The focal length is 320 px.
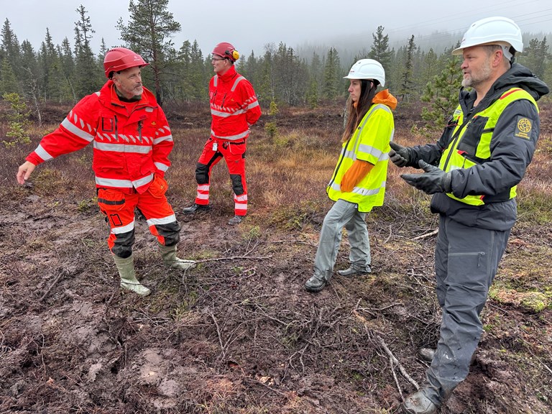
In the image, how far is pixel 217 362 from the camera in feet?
7.64

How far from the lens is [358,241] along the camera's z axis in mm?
3385

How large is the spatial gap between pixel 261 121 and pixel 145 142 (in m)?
21.4

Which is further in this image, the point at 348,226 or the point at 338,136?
the point at 338,136

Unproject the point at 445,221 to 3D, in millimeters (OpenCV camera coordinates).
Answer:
(1143, 99, 2176)

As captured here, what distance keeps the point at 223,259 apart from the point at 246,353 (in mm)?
1436

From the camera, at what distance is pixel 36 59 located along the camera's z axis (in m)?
52.5

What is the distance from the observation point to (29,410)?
198cm

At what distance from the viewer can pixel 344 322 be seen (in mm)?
2686

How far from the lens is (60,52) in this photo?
5844 centimetres

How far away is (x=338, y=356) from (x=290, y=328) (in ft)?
1.46

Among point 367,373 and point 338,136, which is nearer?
point 367,373

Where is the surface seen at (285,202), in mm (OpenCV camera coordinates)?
(169, -82, 5625)

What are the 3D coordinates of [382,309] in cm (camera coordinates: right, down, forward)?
(95, 92, 288)

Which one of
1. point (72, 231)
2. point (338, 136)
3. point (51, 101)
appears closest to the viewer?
point (72, 231)

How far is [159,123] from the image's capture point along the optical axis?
10.2 ft

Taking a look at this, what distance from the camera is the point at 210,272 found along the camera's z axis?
3420mm

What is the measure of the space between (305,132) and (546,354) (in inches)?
603

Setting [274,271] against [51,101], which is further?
[51,101]

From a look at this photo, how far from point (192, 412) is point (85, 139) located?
232 centimetres

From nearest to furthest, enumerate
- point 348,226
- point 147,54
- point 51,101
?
point 348,226
point 147,54
point 51,101

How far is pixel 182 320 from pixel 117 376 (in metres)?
0.60

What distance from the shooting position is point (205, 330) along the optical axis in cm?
265
